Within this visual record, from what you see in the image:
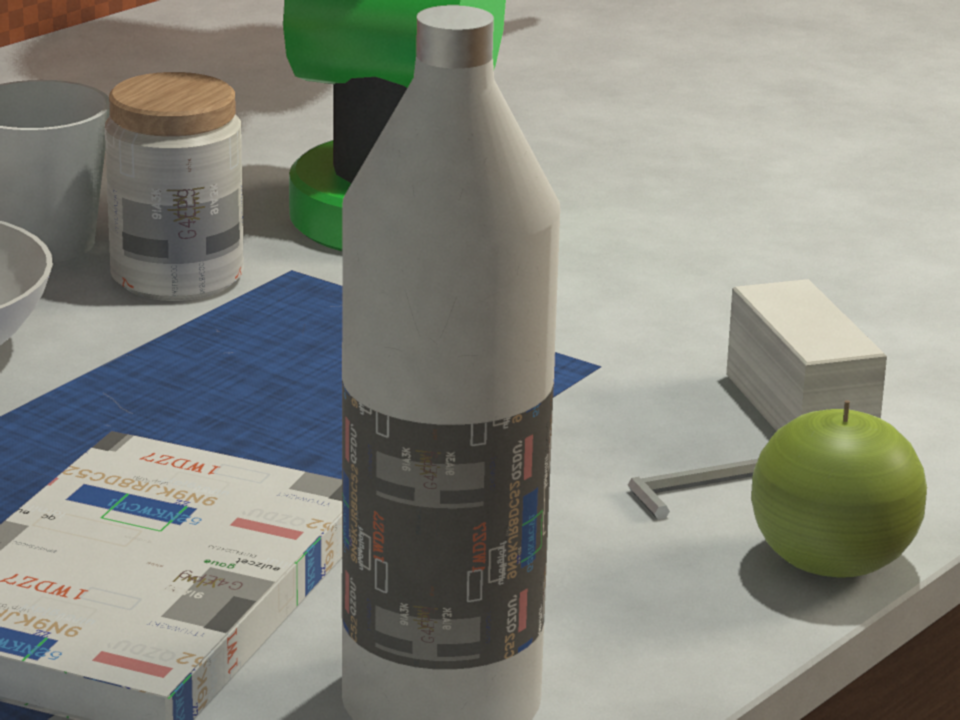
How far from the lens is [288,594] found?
1.21 meters

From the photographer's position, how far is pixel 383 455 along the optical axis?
106.8 centimetres

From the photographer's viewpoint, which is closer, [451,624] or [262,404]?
[451,624]

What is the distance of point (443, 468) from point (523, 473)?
3.7 cm

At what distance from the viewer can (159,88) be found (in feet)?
4.98

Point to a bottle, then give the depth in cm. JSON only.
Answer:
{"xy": [447, 396], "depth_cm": 104.8}

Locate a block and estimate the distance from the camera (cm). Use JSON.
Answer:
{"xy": [800, 353], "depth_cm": 135.9}

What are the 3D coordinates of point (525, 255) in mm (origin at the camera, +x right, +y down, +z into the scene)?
(18, -41, 1034)

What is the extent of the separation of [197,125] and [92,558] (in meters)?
0.36

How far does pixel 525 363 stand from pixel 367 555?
0.362 ft

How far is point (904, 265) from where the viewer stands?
160.8cm

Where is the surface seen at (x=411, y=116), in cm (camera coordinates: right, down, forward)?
(-2.7, -9.5, 102.9)

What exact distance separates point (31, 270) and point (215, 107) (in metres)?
0.14

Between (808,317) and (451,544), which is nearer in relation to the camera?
(451,544)

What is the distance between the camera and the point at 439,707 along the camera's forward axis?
3.642 feet

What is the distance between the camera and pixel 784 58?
1.96 meters

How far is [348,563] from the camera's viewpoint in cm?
111.1

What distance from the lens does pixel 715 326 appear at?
1.52 m

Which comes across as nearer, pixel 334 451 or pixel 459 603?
pixel 459 603
